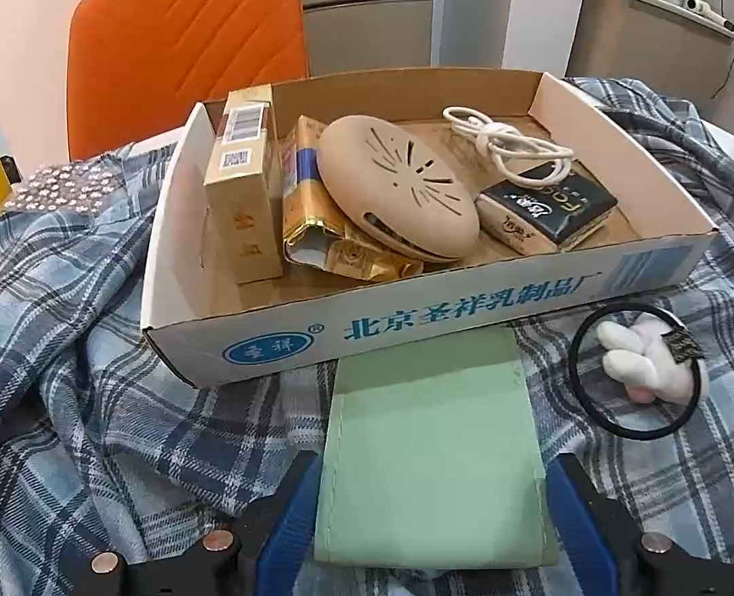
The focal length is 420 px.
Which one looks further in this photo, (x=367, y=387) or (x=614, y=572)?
(x=367, y=387)

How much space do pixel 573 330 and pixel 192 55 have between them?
53.3 cm

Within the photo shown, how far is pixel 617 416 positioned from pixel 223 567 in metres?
0.133

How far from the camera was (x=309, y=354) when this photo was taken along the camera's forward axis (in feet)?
0.467

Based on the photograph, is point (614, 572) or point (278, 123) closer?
point (614, 572)

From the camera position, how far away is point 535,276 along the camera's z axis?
0.445 ft

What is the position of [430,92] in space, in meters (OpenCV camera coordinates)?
(0.037, -0.141, 0.257)

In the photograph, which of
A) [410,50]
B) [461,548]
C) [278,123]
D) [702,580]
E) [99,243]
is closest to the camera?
[702,580]

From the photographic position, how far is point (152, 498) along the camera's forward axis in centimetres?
12.1

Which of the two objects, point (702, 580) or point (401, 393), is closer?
point (702, 580)

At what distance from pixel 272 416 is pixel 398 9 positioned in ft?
3.154

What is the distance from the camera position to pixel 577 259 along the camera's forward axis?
13.4 cm

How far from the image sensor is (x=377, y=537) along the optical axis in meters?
0.101

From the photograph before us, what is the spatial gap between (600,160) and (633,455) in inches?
7.11

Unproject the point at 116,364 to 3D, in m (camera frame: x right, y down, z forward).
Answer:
(-0.106, 0.024, 0.151)

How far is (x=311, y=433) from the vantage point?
0.133 metres

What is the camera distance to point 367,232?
14.9 cm

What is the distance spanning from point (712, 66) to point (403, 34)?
1.278 m

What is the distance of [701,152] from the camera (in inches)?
8.15

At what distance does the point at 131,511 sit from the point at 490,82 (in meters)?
0.313

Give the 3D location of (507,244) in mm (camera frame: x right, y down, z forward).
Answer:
(65, -26, 186)

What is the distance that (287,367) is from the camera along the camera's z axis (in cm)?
14.5

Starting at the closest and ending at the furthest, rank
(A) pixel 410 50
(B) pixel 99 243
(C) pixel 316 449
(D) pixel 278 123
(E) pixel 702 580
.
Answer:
(E) pixel 702 580
(C) pixel 316 449
(B) pixel 99 243
(D) pixel 278 123
(A) pixel 410 50
